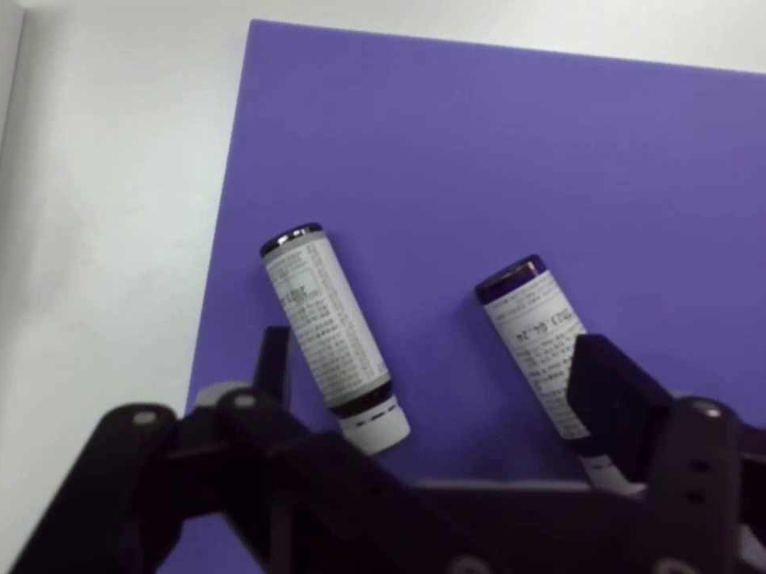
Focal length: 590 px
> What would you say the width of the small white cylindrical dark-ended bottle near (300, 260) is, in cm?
2.3 centimeters
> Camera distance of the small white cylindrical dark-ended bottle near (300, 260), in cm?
19.2 centimeters
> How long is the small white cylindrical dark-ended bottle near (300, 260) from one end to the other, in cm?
7.9 centimeters
